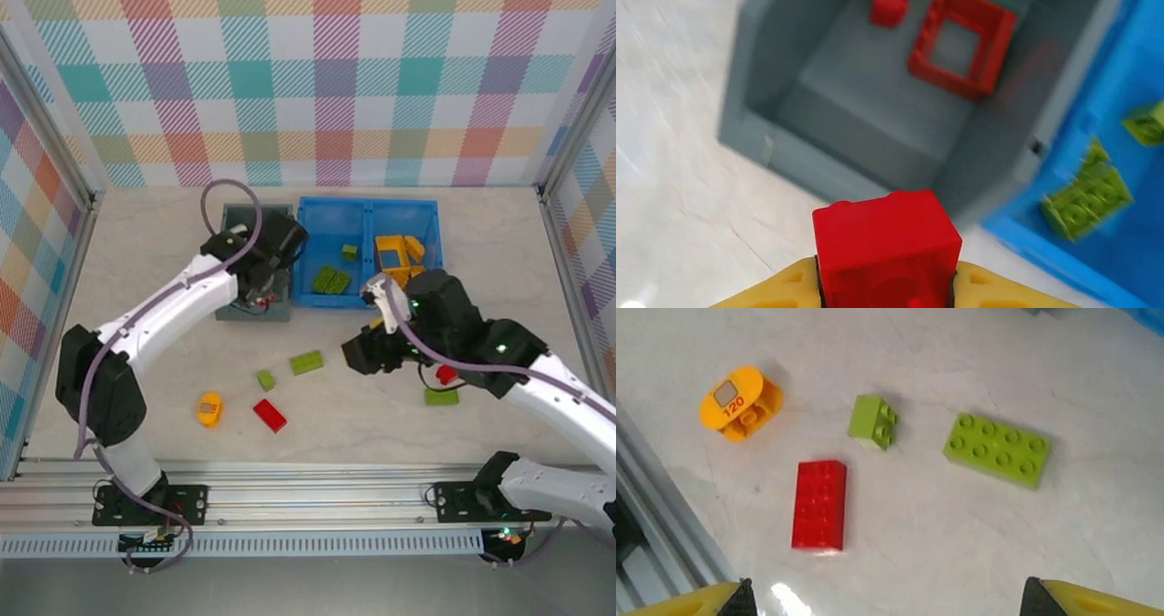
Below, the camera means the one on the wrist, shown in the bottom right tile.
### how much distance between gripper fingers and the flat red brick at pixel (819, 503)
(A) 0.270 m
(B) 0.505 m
A

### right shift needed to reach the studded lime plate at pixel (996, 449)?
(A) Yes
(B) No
A

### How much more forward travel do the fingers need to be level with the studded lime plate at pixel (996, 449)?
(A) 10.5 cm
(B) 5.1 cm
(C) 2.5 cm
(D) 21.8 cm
D

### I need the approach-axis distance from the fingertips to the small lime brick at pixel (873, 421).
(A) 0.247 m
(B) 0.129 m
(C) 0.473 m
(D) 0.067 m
A

